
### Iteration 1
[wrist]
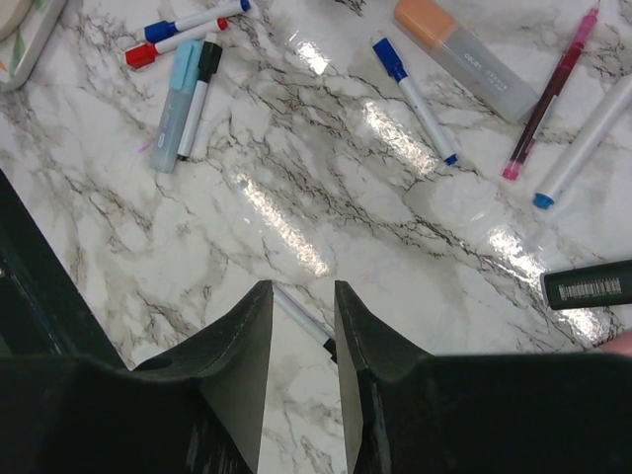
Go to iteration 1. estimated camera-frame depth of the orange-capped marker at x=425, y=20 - 265 mm

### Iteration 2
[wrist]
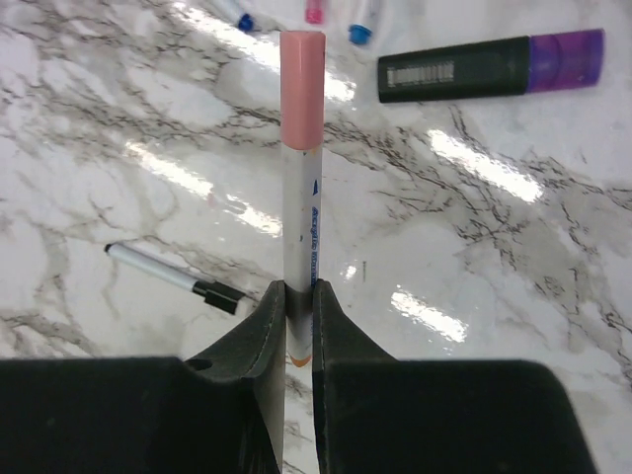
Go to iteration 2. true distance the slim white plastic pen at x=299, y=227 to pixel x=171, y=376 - 89 mm

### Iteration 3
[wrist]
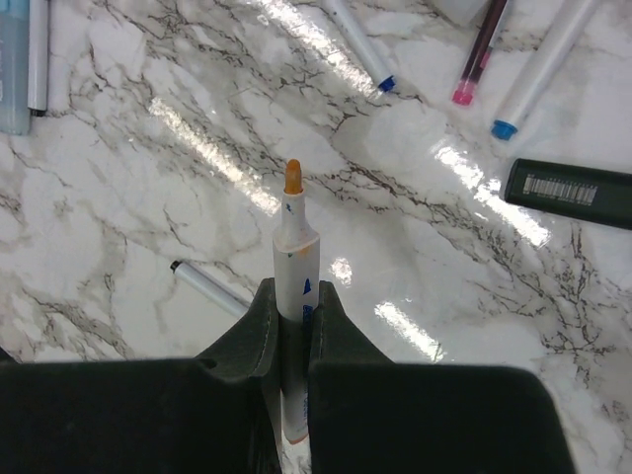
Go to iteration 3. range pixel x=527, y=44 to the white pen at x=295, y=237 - 177 mm
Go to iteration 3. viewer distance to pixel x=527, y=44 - 194 mm

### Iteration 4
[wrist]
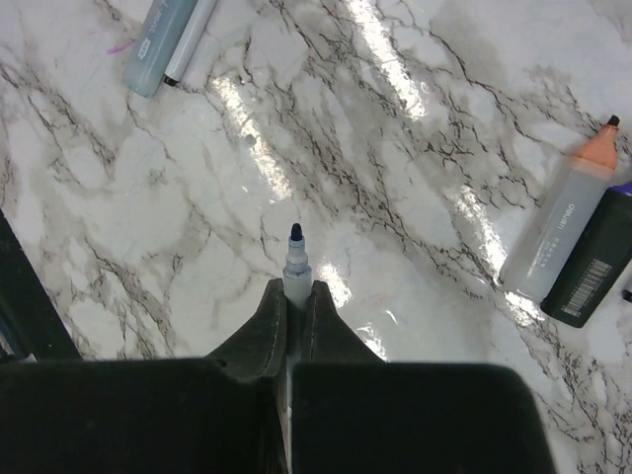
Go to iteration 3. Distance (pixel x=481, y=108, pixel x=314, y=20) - 103 mm
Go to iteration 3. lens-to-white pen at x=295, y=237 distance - 98 mm
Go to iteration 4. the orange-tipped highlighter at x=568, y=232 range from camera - 201 mm
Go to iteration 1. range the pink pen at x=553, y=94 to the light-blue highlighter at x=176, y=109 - 293 mm
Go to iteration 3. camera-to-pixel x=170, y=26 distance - 230 mm
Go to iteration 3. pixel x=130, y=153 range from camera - 254 mm
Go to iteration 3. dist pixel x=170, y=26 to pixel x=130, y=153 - 83 mm
